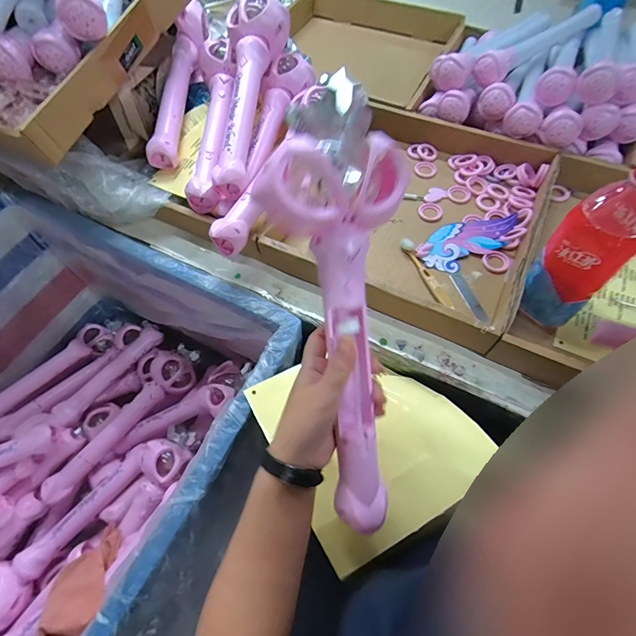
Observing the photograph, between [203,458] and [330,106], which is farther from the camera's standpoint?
[203,458]

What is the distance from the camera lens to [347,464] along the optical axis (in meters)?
0.321

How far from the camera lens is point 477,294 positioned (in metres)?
0.524

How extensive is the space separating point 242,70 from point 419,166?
0.332 meters

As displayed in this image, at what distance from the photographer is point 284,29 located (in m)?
0.589

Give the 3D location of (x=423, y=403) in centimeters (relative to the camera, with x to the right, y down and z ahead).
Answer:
(12.4, 10.1, 43.1)

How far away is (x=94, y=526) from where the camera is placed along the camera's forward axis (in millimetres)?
733

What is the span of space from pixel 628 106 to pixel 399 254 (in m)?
0.456

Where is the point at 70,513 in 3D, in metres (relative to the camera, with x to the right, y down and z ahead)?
(-0.444, 0.351, 0.654)

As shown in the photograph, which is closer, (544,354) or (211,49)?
(544,354)

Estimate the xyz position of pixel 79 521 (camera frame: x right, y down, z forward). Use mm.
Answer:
(-429, 365, 656)

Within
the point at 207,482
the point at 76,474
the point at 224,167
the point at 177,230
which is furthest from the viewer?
the point at 76,474

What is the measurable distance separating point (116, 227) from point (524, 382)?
0.660m

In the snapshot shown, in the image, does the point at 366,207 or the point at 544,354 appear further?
the point at 544,354

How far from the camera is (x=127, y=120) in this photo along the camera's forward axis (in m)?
0.593

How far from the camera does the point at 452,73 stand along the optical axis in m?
0.618

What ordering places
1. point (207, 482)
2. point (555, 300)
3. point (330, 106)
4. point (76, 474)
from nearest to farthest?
point (330, 106) → point (207, 482) → point (555, 300) → point (76, 474)

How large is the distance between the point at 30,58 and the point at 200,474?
1.865ft

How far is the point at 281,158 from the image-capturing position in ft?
0.870

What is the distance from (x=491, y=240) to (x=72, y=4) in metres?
0.626

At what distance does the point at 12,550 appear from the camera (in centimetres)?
66.7

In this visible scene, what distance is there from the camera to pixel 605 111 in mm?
591

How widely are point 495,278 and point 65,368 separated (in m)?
0.884
